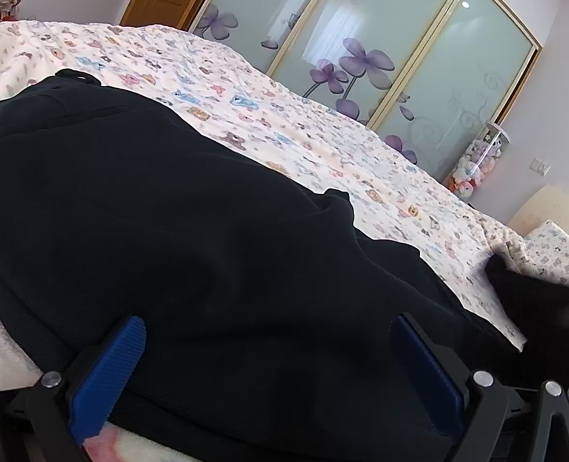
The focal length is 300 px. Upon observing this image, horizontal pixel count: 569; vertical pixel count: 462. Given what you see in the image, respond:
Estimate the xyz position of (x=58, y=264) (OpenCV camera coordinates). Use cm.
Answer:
(-8.7, 1.3, 8.9)

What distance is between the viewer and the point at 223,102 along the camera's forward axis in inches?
18.04

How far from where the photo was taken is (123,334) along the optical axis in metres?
0.082

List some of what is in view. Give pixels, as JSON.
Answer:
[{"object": "fleece blanket", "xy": [318, 115]}, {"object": "pillow", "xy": [567, 253]}]

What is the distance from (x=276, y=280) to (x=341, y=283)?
0.035 meters

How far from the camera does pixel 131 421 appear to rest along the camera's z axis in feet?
0.243

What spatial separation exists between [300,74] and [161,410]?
87.41 inches

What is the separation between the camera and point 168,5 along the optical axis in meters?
1.854

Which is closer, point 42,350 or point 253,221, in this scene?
point 42,350

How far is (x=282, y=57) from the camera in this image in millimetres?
1883

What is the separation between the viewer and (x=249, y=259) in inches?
5.51

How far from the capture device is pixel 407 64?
179.6 centimetres

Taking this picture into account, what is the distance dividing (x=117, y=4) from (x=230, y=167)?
3.359m

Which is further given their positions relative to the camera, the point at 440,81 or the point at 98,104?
the point at 440,81

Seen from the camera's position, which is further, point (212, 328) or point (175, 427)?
point (212, 328)

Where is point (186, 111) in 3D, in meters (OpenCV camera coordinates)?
(-0.126, -0.156, 0.346)

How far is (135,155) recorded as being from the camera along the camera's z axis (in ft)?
0.501

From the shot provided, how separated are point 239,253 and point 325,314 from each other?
1.99 inches
